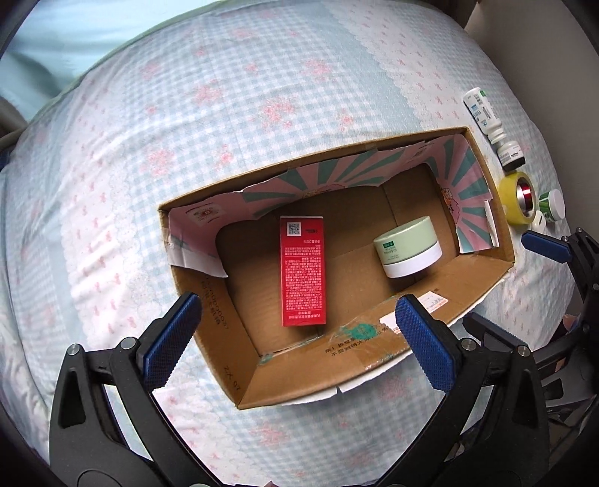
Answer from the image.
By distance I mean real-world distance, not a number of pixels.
The segment joining the point at (185, 379) and the point at (409, 399) has a length of 11.8 inches.
Depth comparison of the point at (299, 313) and the open cardboard box at (374, 345): the farther is the point at (299, 313).
In this photo, of the point at (416, 280) and the red carton at (302, 272), the one closer to the camera is the red carton at (302, 272).
The point at (215, 83) sits 10.5 inches from the camera.
The z-distance from the camera to the point at (185, 379) is 8.6 inches.
Looking at the point at (409, 399) and the point at (388, 337), the camera sits closer to the point at (388, 337).
The distance from the camera to the point at (375, 245) is 9.4 inches.
In the real scene, the red carton at (302, 272) and the open cardboard box at (374, 345) are separated by 3.6 inches, point to point.
